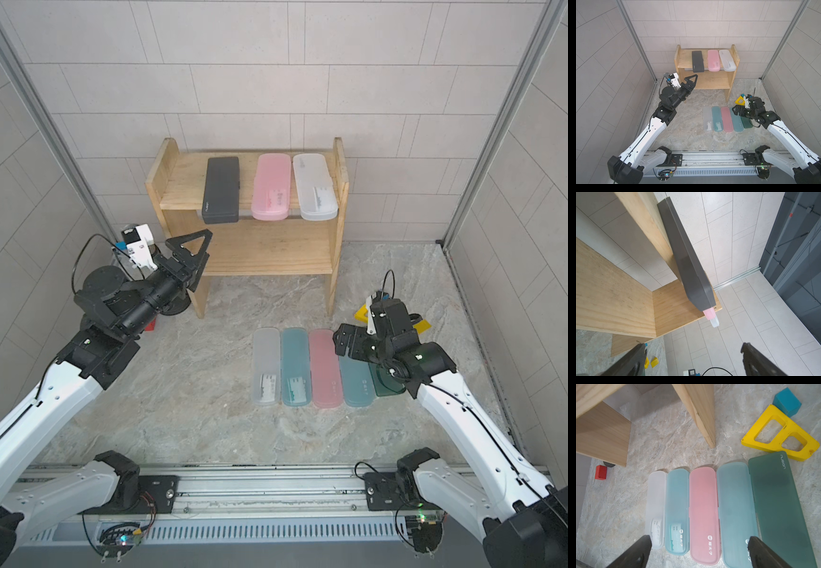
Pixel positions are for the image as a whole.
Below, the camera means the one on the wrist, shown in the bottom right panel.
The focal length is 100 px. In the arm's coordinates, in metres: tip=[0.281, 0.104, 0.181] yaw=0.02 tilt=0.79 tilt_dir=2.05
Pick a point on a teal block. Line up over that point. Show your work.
Teal block: pixel (787, 401)
Where the gripper would land: (727, 520)
Error right in the picture: about 0.136 m
Error up in the picture: about 0.227 m
Picture right, in the arm's axes = (cos(yaw), sin(yaw)) = (cos(0.02), sin(0.02)) = (1.000, 0.020)
Picture up, in the arm's axes = (-sin(yaw), cos(yaw)) = (-0.020, 1.000)
Move = error right * picture right + error up * picture up = 0.136 * (1.000, 0.020) + 0.227 * (-0.020, 1.000) = (0.131, 0.230) m
Target = tip + move = (0.281, 0.104) + (0.131, 0.230) = (0.412, 0.334) m
Distance to move = sqrt(0.131^2 + 0.230^2) = 0.265 m
Lined up before moving (within 0.02 m)? 0.265 >= 0.02, so no
